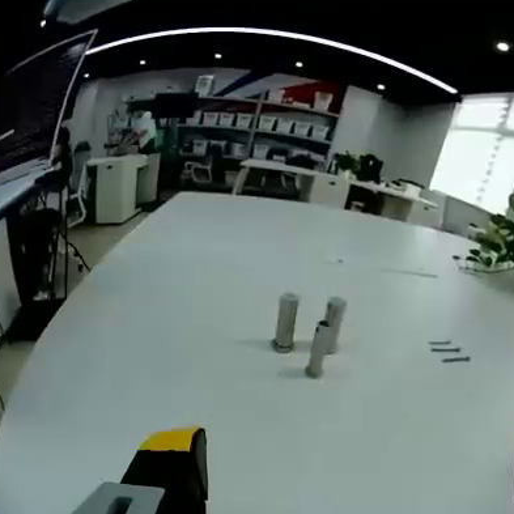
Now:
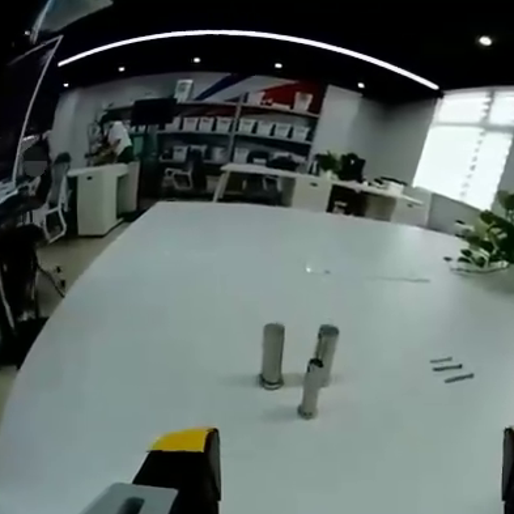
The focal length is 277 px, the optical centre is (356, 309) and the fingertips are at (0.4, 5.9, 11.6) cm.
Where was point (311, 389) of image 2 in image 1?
[318, 354]
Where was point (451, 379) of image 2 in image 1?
[448, 360]
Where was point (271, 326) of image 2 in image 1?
[286, 297]
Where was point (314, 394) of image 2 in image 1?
[320, 358]
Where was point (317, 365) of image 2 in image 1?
[324, 326]
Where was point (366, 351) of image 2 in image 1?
[372, 328]
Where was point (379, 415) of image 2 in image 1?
[379, 382]
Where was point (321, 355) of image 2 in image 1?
[329, 318]
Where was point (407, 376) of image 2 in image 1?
[408, 353]
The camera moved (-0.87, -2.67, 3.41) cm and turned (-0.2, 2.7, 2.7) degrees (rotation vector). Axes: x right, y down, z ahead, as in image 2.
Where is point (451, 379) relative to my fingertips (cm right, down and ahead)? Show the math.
In image 1: (448, 360)
Lens distortion: too large to triangulate
Depth ~ 34.0 cm
Right of the camera ~ 12.5 cm
Down from the camera ~ 9.3 cm
From the fingertips = (right, down, depth) - fingertips = (12.5, 9.3, 34.0) - (0.4, 5.9, 11.6) = (12.1, 3.4, 22.4) cm
Between the fingers? no
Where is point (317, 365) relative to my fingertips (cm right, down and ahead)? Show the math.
In image 1: (324, 326)
Lens distortion: small
Without the rotation = (324, 326) rotated by (0.2, -2.7, -2.7) degrees = (312, 327)
Disparity in y = 327 - 365 = -38 px
Pixels from centre = 327 - 309 = 18 px
Depth = (focal length * move down - pixels from centre * move ahead) / disparity = (277 * (-2.67) - 18 * 3.41) / (-38) = (-739.59 - 61.38) / (-38) = -800.97 / (-38) = 21.1 cm
Right of the camera ~ -3.1 cm
Down from the camera ~ 4.4 cm
From the fingertips = (right, down, depth) - fingertips = (-3.1, 4.4, 21.1) - (0.4, 5.9, 11.6) = (-3.5, -1.5, 9.5) cm
Between the fingers? no
